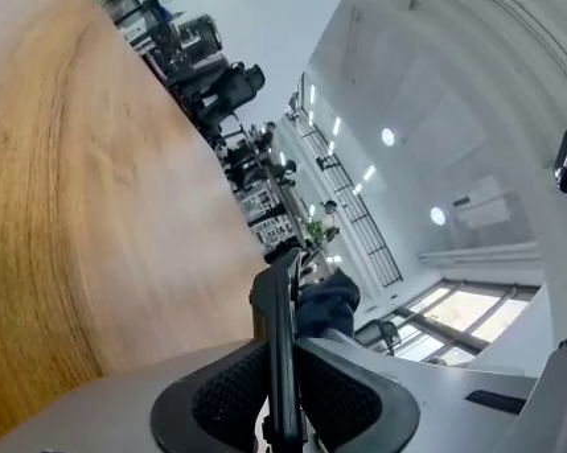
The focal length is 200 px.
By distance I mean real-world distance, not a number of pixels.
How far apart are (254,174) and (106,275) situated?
265.3 cm

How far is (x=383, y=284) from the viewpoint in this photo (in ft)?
19.96

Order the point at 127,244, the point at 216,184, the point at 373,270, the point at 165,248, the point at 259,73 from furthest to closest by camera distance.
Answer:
the point at 373,270 → the point at 259,73 → the point at 216,184 → the point at 165,248 → the point at 127,244

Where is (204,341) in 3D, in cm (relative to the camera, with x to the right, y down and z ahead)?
(-9.6, 13.9, 21.0)

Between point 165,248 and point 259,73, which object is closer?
point 165,248

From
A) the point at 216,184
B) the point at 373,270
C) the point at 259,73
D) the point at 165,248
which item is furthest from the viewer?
the point at 373,270

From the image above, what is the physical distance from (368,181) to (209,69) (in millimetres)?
5602

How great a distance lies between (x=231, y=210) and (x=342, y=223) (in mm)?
5886

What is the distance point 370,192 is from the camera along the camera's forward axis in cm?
643.1

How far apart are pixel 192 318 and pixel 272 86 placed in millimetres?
5153

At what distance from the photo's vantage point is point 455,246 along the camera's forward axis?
4808mm

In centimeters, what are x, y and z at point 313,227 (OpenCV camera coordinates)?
(27.4, 1.1, 179.4)

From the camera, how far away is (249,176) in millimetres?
2616

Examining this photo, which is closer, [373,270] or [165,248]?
[165,248]

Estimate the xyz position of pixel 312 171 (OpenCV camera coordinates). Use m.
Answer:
(0.956, -1.832, 6.486)

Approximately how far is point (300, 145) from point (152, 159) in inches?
268.62

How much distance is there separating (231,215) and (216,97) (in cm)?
173.2

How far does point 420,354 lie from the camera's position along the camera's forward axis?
2923 mm

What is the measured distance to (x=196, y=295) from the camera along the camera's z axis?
9.86 inches

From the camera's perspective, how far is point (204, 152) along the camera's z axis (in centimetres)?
75.8

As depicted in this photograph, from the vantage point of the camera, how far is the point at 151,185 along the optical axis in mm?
263

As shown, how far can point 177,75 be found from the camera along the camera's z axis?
1273mm

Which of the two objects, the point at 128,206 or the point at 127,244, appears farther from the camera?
the point at 128,206
